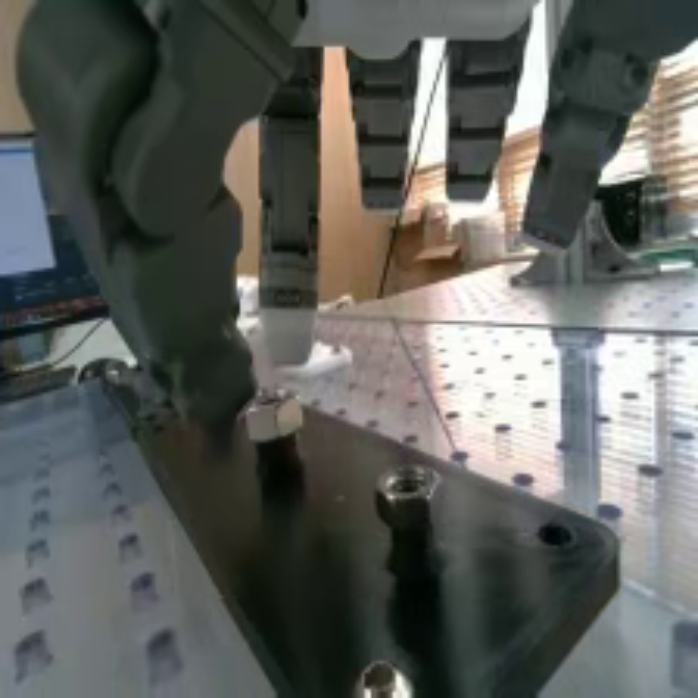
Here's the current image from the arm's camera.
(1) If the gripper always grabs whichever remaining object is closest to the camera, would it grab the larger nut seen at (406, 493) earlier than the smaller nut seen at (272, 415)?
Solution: Yes.
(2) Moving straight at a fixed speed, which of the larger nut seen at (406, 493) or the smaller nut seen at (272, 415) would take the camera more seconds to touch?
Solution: The smaller nut.
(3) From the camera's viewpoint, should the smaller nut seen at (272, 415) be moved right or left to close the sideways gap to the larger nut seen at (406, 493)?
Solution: Right.
